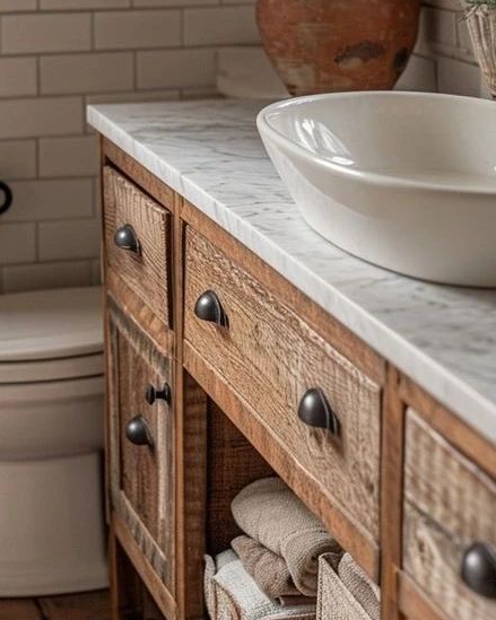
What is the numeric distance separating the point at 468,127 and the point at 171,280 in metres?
0.55

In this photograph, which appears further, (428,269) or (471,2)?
(471,2)

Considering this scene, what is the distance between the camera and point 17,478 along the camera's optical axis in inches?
125

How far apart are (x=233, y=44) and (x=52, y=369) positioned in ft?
3.22

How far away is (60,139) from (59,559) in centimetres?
94

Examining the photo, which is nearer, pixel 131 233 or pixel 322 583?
pixel 322 583

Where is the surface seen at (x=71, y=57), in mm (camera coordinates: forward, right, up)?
(3434, -398, 571)

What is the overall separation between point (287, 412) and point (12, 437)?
129cm

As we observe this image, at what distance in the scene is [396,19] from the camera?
9.03 feet

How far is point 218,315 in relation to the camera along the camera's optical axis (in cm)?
215

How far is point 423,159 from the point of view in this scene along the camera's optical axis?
2186 mm

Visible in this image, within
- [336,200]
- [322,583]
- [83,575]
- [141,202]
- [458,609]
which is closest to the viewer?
[458,609]

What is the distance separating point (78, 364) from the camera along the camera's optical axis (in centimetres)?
302

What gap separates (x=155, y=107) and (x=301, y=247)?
3.76ft

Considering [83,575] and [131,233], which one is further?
[83,575]

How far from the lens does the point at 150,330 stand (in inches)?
101

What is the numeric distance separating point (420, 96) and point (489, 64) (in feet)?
0.46

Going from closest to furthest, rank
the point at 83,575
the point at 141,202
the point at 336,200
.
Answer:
the point at 336,200 → the point at 141,202 → the point at 83,575

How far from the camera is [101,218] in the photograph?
2.92 meters

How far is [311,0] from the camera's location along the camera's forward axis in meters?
2.72

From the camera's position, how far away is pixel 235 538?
2.44 meters

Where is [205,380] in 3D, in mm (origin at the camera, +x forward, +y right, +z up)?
(2272, -64, -104)

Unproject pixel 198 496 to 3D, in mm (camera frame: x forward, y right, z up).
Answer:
(2452, -79, -297)
